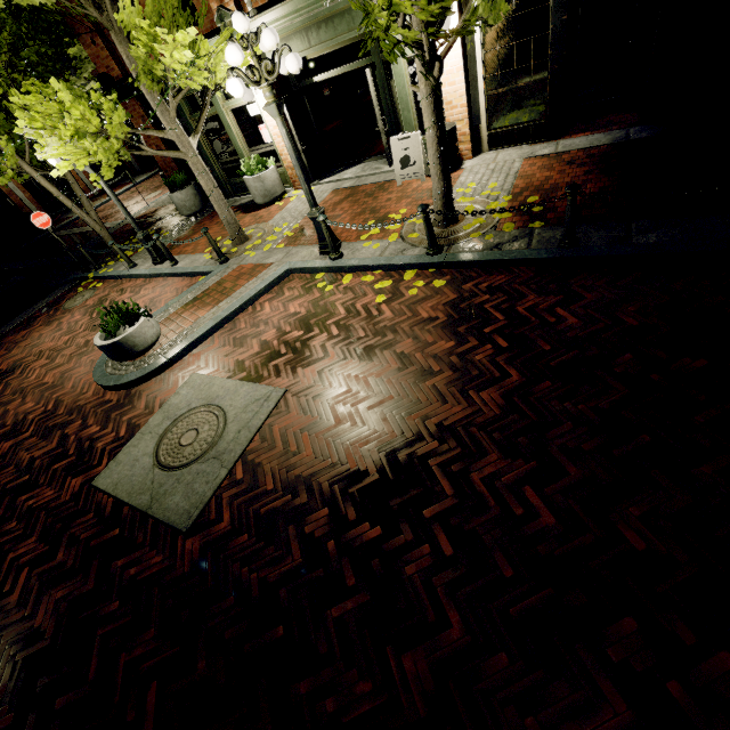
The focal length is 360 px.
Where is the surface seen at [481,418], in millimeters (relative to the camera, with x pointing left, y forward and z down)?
(-1229, 3838, 558)

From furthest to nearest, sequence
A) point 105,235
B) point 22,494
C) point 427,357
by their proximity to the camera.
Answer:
point 105,235 → point 22,494 → point 427,357

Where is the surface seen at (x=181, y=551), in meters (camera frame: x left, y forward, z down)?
(1.90, 3.80, 1.94)

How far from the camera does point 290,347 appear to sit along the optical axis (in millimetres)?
5789

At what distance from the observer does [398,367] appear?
4734mm

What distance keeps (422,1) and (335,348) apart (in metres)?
3.81

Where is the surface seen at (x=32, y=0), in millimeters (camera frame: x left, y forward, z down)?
(5142, 5645, -5636)

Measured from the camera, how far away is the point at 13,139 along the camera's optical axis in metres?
10.6

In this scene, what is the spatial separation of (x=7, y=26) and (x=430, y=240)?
38.0 ft

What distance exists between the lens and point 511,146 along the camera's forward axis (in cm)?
849

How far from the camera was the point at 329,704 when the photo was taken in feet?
8.46

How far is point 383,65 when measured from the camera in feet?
29.4

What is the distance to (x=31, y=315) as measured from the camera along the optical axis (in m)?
11.0

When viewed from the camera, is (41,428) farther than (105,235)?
No

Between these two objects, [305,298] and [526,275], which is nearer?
[526,275]

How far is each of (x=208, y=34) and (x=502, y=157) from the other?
7.84m

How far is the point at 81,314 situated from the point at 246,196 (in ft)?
20.4

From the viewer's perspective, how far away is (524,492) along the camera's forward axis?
3.19 m

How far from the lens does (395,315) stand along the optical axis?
5551 millimetres

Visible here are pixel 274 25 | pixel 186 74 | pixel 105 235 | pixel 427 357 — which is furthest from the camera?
pixel 105 235

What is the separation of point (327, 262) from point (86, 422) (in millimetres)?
5001

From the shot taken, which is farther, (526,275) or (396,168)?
(396,168)

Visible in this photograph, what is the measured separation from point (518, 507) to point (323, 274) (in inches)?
216
